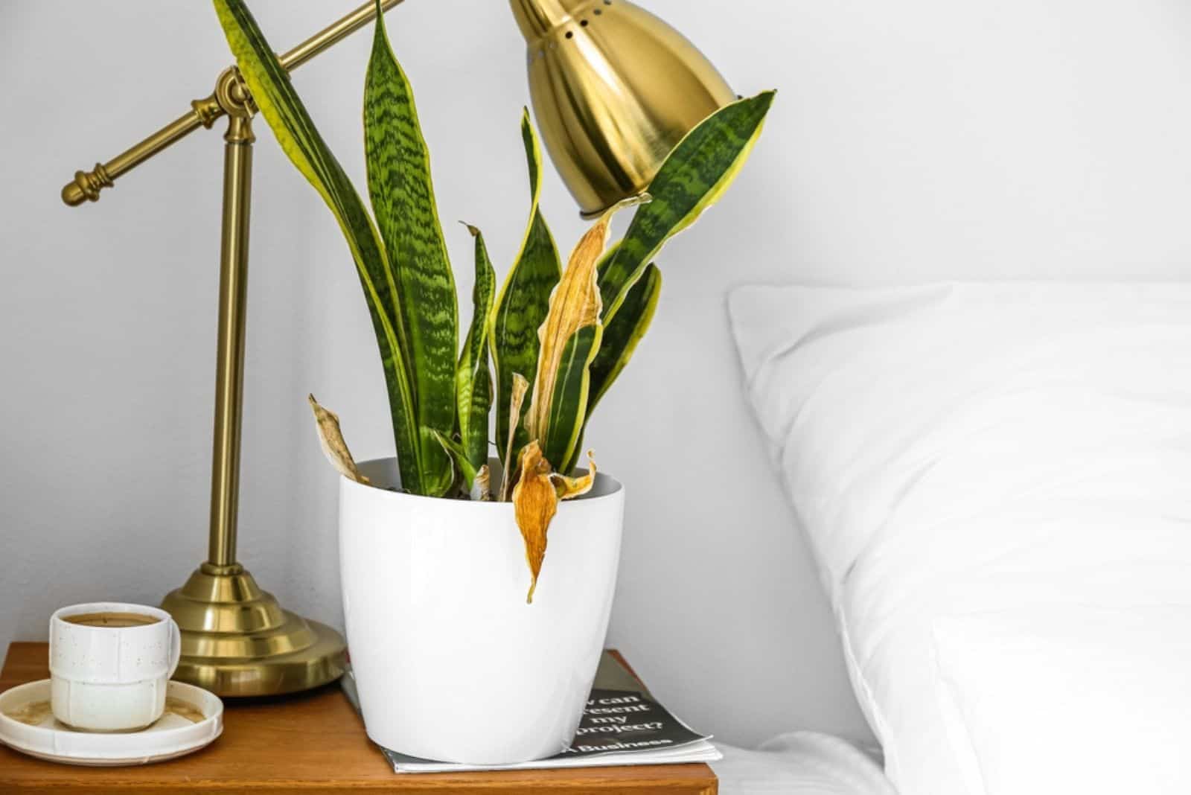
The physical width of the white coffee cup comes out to 3 inches.
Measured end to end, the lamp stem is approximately 12 inches.
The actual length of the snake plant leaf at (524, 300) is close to 9 inches.
